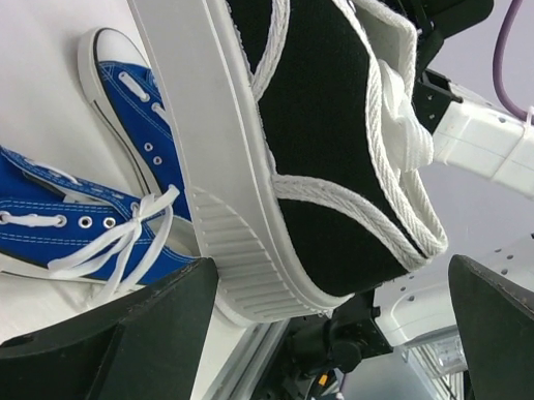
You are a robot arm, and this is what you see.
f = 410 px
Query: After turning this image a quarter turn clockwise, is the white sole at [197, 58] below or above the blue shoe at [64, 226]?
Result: Below.
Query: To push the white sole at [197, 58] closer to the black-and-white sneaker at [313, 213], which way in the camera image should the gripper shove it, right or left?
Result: Right.
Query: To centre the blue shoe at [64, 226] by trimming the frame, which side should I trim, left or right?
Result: Right.
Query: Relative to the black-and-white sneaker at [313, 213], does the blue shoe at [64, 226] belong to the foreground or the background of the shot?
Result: The background.
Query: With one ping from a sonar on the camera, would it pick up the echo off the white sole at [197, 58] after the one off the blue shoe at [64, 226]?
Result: No.
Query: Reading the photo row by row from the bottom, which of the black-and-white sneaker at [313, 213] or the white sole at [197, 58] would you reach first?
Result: The black-and-white sneaker.
